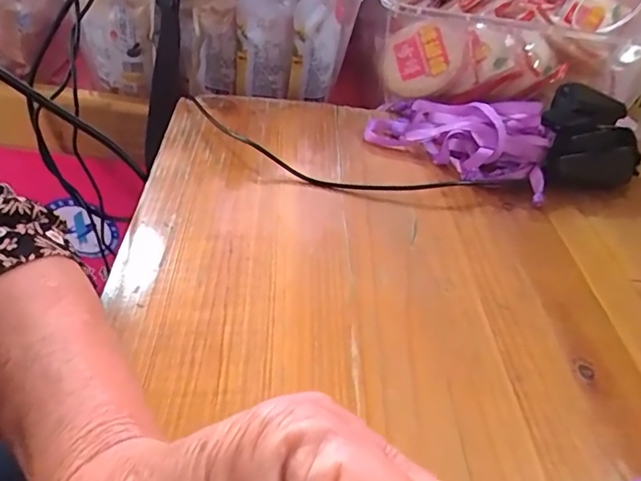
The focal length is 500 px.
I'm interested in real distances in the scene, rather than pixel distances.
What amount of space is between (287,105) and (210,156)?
111 mm

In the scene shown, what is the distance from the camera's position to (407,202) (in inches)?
15.27

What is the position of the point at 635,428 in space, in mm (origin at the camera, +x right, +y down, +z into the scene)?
(162, 96, 259)

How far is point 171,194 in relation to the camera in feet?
1.194

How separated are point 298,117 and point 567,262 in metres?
0.258

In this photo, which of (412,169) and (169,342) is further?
(412,169)

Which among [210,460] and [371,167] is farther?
[371,167]

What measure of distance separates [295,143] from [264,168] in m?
0.060

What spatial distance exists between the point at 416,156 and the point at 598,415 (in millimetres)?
249

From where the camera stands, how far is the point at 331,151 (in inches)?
16.81

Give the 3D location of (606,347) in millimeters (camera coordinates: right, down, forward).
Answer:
(165, 62, 292)

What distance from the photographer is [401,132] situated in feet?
1.484

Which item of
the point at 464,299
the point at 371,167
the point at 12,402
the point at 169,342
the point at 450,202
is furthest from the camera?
the point at 371,167

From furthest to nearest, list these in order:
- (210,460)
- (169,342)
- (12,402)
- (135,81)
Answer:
(135,81), (169,342), (12,402), (210,460)

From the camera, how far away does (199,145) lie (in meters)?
0.413

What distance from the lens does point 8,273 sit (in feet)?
0.721

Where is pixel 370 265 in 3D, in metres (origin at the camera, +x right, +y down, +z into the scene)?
(0.032, 0.016, 0.324)

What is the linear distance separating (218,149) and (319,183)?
90 millimetres

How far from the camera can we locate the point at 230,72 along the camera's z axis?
521 mm

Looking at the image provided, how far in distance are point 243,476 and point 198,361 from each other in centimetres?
16.4

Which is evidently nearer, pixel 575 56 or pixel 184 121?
pixel 184 121

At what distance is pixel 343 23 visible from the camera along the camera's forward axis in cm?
52.7

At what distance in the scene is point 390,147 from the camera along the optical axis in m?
0.446
